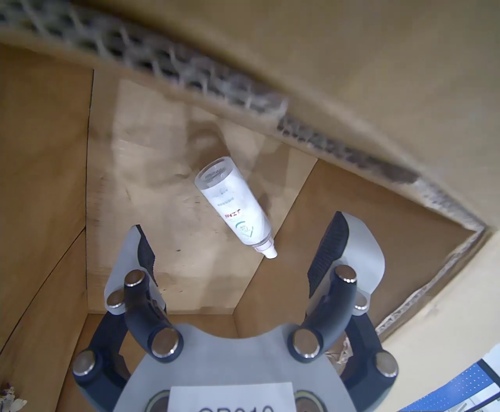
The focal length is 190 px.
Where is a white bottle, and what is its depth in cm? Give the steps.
Pixel: (234, 202)
Endpoints: (224, 221), (257, 201)
Size in pixels = √((257 - 224)² + (221 - 201)²) = 39 px
True size ≈ 3.8 cm
Depth = focal length × true size / size in pixels = 190 × 3.8 / 39 = 18.5 cm
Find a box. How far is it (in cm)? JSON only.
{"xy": [47, 176], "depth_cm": 11.1}
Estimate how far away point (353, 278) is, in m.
0.072
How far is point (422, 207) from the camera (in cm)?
11.8
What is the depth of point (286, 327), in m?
0.062
